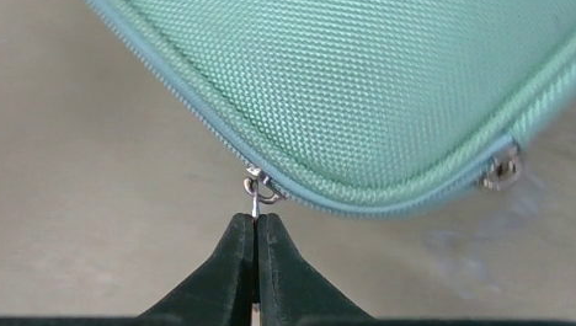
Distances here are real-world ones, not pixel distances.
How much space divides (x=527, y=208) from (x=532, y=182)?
0.011 metres

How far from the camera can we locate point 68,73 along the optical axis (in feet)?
0.802

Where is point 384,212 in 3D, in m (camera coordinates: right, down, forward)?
(0.024, 0.012, 0.137)

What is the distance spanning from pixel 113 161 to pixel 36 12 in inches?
3.19

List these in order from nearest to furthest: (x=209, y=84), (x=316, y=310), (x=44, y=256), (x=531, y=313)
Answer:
1. (x=316, y=310)
2. (x=209, y=84)
3. (x=531, y=313)
4. (x=44, y=256)

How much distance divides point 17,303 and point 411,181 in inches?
7.87

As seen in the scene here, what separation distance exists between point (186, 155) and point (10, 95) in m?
0.091

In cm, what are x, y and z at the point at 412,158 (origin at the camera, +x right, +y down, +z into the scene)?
(3.1, -0.1, 13.7)

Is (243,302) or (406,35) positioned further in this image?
(406,35)

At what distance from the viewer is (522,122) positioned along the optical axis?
13.9 cm

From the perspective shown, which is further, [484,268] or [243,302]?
[484,268]

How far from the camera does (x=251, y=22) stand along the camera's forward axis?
0.134 m

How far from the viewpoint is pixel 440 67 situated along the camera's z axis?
0.138 meters

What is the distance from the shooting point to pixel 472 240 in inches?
8.87

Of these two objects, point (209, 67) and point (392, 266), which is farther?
point (392, 266)

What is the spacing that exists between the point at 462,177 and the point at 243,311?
0.259 feet

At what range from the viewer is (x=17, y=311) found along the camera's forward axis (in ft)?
0.796

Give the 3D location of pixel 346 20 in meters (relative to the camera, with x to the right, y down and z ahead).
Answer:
(0.015, -0.036, 0.137)

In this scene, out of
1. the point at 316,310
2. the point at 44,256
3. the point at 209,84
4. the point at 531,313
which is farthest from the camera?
the point at 44,256

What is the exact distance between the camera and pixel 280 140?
0.439 ft

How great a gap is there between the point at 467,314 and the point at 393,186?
115 mm

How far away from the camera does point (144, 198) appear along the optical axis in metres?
0.239

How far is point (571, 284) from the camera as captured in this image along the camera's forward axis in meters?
0.221
